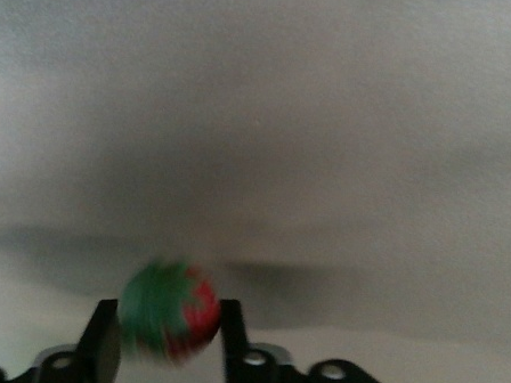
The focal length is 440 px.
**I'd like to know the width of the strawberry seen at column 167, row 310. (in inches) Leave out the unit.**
1.4

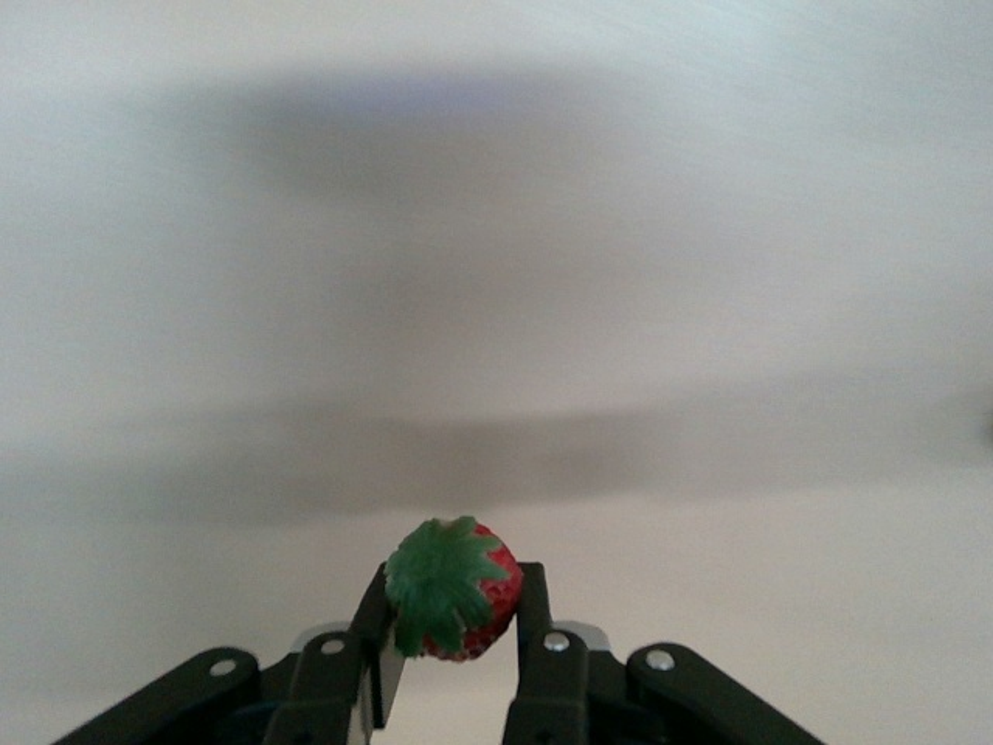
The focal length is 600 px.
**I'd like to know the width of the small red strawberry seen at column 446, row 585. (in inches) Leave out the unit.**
1.2

